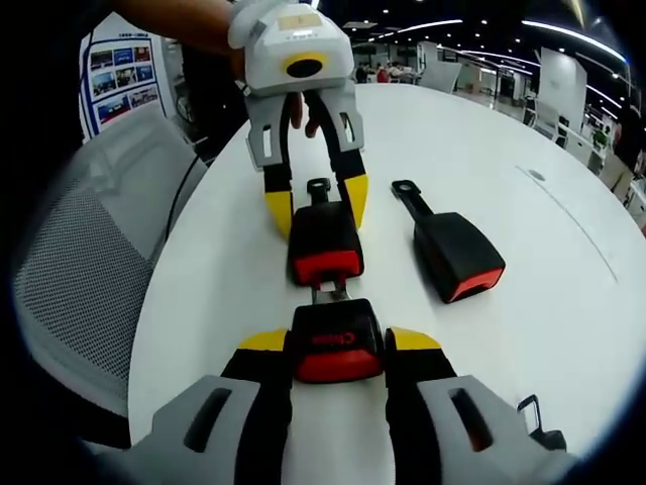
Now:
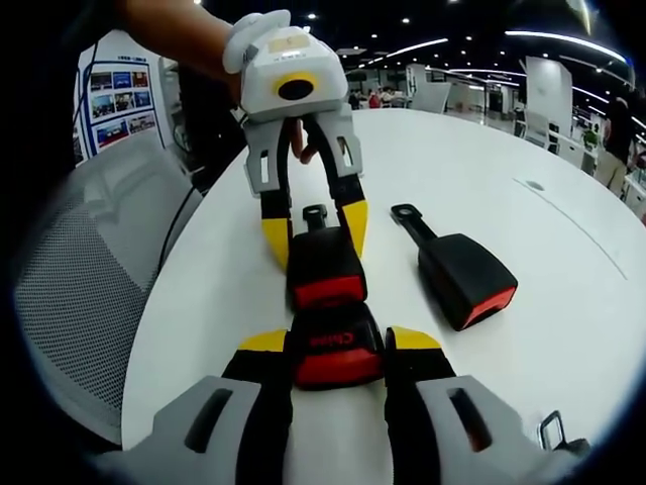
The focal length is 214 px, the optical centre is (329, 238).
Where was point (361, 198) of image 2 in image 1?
[362, 172]
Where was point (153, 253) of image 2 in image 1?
[158, 223]
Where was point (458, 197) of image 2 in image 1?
[459, 178]
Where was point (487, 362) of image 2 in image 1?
[471, 338]
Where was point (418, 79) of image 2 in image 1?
[429, 56]
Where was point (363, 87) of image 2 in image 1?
[372, 60]
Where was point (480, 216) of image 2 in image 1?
[479, 198]
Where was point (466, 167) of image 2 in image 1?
[470, 149]
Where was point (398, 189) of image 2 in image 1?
[399, 165]
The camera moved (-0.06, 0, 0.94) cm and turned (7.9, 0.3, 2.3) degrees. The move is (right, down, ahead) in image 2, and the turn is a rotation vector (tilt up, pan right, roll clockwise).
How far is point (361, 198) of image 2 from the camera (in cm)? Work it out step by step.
Match in image 1: (362, 172)
Lens distortion: small
With the camera's turn undone = (362, 172) rotated by (-7.9, -0.3, -2.3) degrees = (358, 202)
Parallax in y = 202 - 198 = 4 px, too small to triangulate
Depth by eye ≈ 17.7 cm
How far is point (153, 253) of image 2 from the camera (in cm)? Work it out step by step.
Match in image 1: (158, 223)
Lens distortion: too large to triangulate
Depth by eye ≈ 23.1 cm
